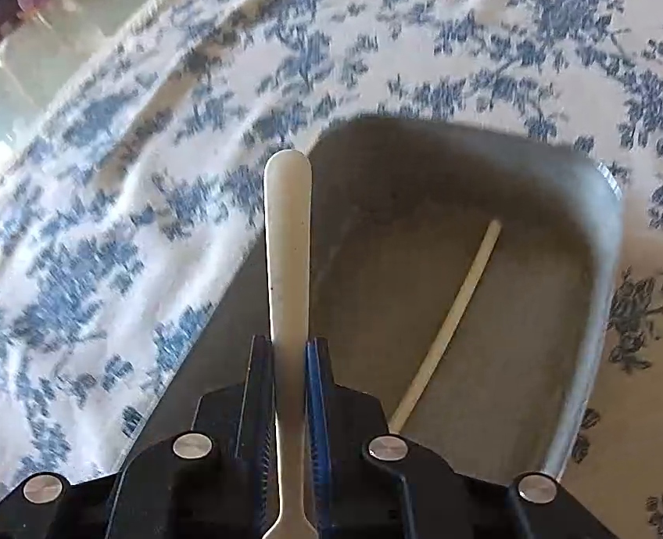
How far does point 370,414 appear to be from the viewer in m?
0.096

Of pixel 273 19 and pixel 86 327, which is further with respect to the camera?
pixel 273 19

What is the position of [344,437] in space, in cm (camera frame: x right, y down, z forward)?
(0.3, 3.2, 8.7)

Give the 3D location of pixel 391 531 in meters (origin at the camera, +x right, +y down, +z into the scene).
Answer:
(0.010, 0.043, 0.070)

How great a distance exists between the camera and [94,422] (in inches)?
8.11

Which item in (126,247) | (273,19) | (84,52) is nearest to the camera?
(126,247)

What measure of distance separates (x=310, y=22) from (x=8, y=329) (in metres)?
0.310

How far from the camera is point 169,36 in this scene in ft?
1.292

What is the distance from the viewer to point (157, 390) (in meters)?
0.209

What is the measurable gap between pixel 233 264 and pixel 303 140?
3.41 inches

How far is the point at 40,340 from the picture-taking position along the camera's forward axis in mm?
240

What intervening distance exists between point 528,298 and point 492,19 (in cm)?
21.5

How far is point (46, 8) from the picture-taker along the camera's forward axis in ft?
2.020

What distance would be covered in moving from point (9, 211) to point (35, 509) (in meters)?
0.339

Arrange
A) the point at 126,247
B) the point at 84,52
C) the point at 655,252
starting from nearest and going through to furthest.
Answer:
the point at 655,252, the point at 126,247, the point at 84,52

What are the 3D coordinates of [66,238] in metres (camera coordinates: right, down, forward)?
(-0.172, -0.018, 0.279)

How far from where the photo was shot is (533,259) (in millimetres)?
195

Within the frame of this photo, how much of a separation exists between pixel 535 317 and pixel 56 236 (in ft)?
0.937

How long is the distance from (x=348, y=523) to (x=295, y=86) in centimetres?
28.4

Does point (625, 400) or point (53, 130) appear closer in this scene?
point (625, 400)

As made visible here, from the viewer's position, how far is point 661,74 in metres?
0.233

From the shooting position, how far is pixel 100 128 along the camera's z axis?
0.340 m

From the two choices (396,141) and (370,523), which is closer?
(370,523)
